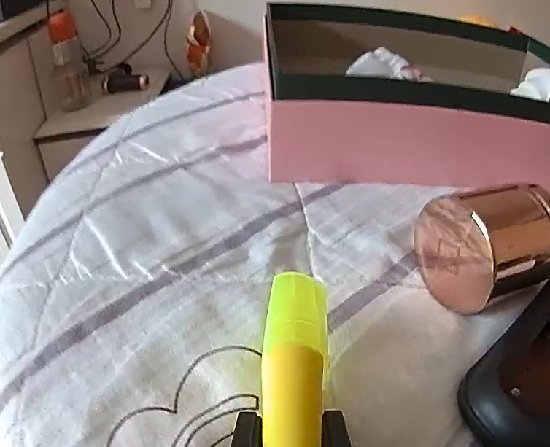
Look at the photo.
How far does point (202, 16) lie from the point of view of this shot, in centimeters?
Approx. 116.0 cm
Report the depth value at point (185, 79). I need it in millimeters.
Approx. 1283 mm
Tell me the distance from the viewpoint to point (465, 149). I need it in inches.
Approx. 8.9 in
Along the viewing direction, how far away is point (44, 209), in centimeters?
Approx. 21.9 cm
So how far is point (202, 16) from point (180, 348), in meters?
Approx. 1.207 m
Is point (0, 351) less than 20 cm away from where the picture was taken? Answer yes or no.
Yes
